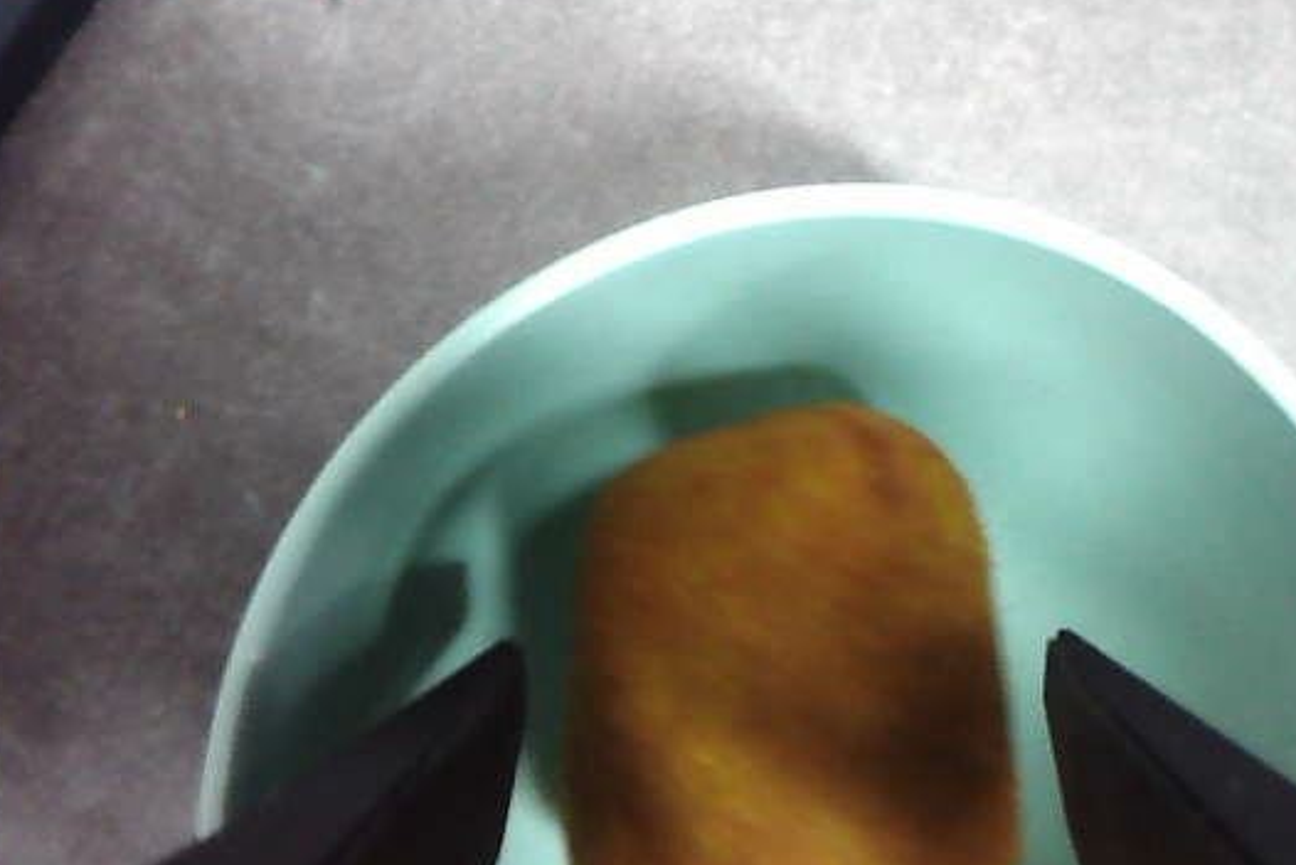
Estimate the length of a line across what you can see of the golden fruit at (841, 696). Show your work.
True size ≈ 4.8 cm
Edges: (570, 696), (1006, 696)
Size in pixels = 1006 − 570 = 436 px
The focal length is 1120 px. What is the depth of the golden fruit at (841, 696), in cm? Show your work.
Distance = focal length × true size / size in pixels = 1120 × 4.8 / 436 = 12.3 cm
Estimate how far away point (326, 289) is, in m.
0.15
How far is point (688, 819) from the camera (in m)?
0.11
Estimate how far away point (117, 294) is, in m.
0.15
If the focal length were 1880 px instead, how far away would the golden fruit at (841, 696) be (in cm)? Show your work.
Distance = focal length × true size / size in pixels = 1880 × 4.8 / 436 = 20.7 cm
